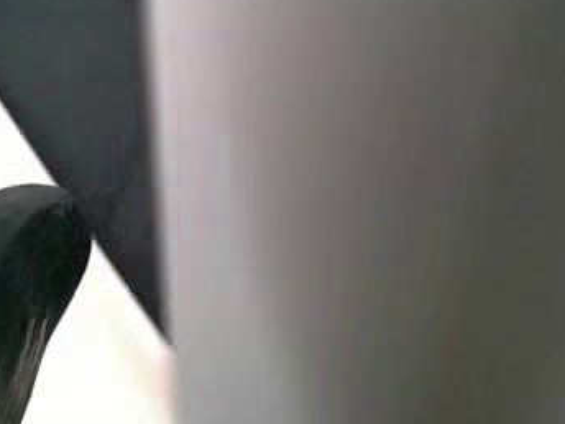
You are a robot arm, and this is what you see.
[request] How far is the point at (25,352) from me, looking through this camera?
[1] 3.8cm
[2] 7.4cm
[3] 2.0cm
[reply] 2
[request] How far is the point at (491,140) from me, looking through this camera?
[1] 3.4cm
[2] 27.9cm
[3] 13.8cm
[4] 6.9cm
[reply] 4
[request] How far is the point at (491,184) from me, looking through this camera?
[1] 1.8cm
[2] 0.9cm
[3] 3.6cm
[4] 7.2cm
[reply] 4
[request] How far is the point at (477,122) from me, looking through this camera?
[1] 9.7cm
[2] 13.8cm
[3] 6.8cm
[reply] 3
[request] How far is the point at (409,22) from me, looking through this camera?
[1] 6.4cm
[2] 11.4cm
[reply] 1
